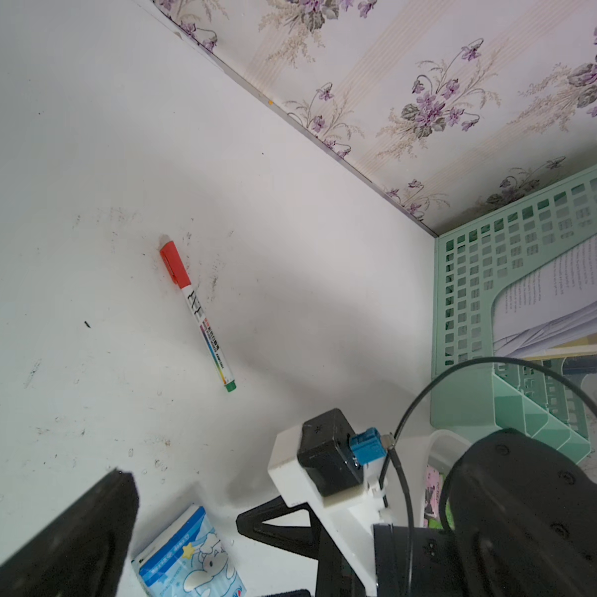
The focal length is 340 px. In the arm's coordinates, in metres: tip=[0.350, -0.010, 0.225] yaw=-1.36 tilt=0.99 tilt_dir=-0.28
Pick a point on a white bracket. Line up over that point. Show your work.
White bracket: at (284, 465)
Where the gripper would land: (132, 450)
Offset right in the image ≈ 0.055 m
Offset up in the image ≈ -0.005 m
Image right, in the arm's axes = (cos(yaw), sin(yaw)) = (cos(-1.36), sin(-1.36)) = (0.209, -0.978)
Image up, in the arm's axes = (-sin(yaw), cos(yaw)) = (0.978, 0.209)
Move = offset right · image right + offset up · image up = 0.055 · (0.209, -0.978) + (-0.005) · (0.978, 0.209) = (0.007, -0.055) m
Target = tip + move = (0.350, -0.010) + (0.007, -0.055) = (0.357, -0.065) m
Length of the move = √(0.007² + (-0.055)²) = 0.055 m
Lined up before the move (within 0.02 m)? 0.055 ≥ 0.02, so no
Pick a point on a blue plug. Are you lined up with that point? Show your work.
Blue plug: at (367, 448)
Where the gripper would land: (132, 450)
Offset right in the image ≈ 0.096 m
Offset up in the image ≈ 0.004 m
Image right, in the arm's axes = (cos(yaw), sin(yaw)) = (cos(-1.36), sin(-1.36)) = (0.209, -0.978)
Image up, in the arm's axes = (-sin(yaw), cos(yaw)) = (0.978, 0.209)
Move = offset right · image right + offset up · image up = 0.096 · (0.209, -0.978) + 0.004 · (0.978, 0.209) = (0.024, -0.093) m
Target = tip + move = (0.350, -0.010) + (0.024, -0.093) = (0.374, -0.103) m
Length of the move = √(0.024² + (-0.093)²) = 0.096 m
Lined up (within 0.02 m)? 0.096 ≥ 0.02, so no
